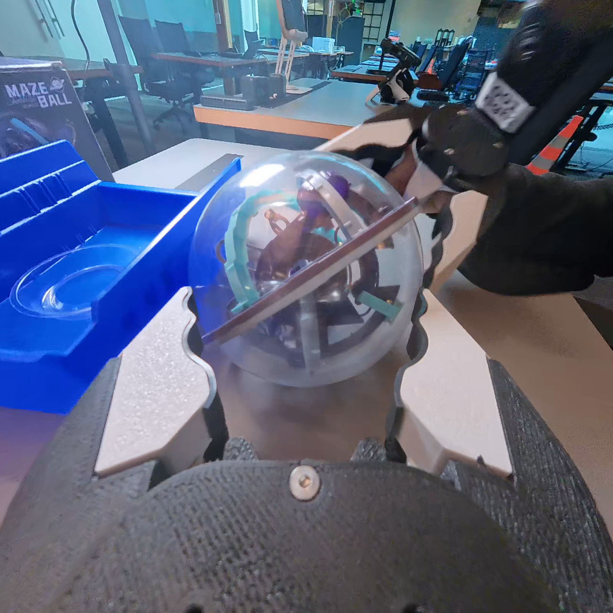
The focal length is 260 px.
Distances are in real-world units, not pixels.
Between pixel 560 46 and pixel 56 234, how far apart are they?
1.514 ft

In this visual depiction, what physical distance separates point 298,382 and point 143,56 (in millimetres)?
4448

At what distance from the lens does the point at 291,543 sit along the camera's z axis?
4.3 centimetres

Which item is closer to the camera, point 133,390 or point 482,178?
point 133,390

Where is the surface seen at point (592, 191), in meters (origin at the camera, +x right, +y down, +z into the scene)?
(0.315, -0.127, 0.284)

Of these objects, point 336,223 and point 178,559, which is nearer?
point 178,559

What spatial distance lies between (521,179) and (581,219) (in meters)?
0.087

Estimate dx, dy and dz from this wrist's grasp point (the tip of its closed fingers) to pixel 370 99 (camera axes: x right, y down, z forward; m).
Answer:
(0.219, -0.697, 0.731)

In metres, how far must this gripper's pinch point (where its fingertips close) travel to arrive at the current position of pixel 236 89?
3.406

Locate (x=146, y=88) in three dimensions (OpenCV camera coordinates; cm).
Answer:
(-200.5, -272.5, 322.1)

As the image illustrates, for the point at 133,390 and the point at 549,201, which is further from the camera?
the point at 549,201

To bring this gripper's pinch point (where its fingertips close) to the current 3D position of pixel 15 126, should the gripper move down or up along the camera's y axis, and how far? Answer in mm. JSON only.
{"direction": "up", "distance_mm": 173}

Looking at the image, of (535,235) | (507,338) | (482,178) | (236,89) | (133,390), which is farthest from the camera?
(236,89)

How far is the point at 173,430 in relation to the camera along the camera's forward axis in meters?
0.062

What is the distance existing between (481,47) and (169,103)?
19.037ft

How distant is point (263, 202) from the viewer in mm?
118

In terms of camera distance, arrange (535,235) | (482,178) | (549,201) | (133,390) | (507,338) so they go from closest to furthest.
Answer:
(133,390) < (482,178) < (507,338) < (549,201) < (535,235)

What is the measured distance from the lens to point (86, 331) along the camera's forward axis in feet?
0.418

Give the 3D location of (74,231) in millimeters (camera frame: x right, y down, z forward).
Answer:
(-288, -93, 319)

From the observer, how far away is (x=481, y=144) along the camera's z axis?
208mm

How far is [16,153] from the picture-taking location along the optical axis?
27.3cm

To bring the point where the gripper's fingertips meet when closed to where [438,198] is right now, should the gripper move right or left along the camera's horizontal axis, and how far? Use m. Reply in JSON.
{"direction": "right", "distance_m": 0.123}

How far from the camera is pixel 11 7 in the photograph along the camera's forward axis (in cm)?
298.5

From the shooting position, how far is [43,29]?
326.1 centimetres

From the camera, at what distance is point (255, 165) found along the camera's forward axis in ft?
0.437

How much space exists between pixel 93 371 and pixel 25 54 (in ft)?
18.079

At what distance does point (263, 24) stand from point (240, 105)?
5.774 metres
